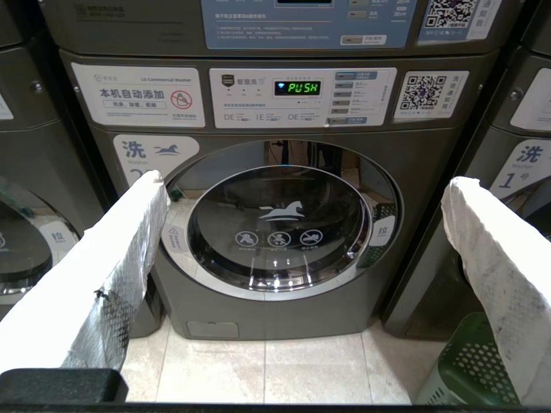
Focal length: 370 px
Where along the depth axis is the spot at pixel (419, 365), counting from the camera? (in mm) about 1206 mm
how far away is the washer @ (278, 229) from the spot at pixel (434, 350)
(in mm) about 773 mm
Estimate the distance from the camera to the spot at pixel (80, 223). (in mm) about 809 mm
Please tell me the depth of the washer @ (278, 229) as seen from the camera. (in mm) about 845 mm
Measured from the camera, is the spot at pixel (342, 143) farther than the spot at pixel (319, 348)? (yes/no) no
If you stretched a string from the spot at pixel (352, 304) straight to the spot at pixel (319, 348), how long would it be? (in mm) about 237 mm
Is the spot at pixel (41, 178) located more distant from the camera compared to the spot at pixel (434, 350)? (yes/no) no
